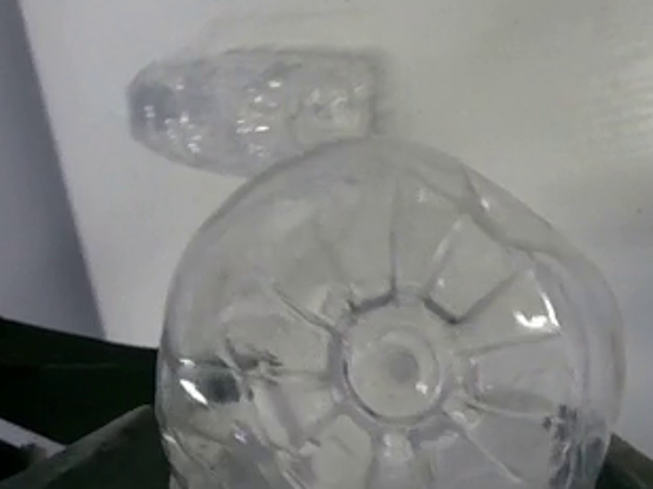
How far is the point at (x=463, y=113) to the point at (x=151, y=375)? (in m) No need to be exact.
About 0.18 m apart.
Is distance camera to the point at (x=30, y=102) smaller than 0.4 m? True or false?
False.
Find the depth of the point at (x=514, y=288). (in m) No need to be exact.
Around 0.14 m.
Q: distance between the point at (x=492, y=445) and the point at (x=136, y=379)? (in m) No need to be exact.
It's about 0.14 m.
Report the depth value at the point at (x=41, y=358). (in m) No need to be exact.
Roughly 0.24 m from the viewpoint.
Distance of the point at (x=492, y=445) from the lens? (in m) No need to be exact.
The depth is 0.14 m.
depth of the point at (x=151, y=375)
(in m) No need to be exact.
The camera is 0.25 m from the point at (x=151, y=375).
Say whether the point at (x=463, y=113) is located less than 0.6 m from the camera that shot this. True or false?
True.
